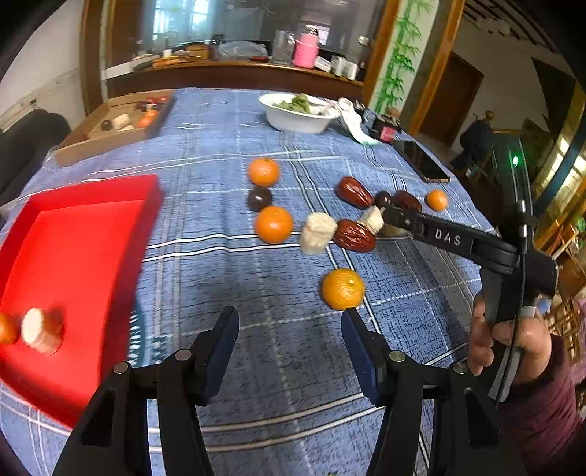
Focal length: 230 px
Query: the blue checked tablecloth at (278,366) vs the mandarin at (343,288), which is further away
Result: The mandarin.
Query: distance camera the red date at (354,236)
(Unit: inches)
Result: Approx. 8.1 inches.
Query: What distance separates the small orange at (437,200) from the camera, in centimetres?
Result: Approx. 28.9 centimetres.
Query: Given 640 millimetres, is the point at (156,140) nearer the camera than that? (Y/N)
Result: Y.
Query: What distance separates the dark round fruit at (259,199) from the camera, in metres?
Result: Approx. 0.217 metres.
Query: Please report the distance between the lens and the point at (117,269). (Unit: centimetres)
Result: Approx. 12.3 centimetres.
